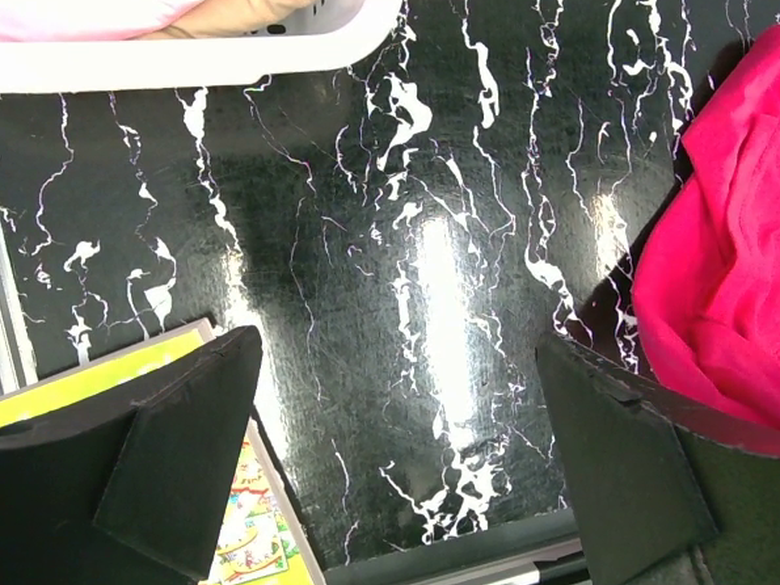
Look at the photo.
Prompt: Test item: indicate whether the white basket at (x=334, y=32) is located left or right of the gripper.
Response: Hmm, left.

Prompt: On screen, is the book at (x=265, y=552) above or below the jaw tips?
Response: In the photo, the book at (x=265, y=552) is below the jaw tips.

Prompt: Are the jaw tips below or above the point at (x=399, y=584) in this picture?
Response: In the picture, the jaw tips are above the point at (x=399, y=584).

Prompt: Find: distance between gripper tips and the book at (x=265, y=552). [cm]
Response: Approximately 22.2 cm.

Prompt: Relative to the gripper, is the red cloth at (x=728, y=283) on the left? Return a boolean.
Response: false

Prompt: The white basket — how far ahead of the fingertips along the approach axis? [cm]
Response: About 12.6 cm.

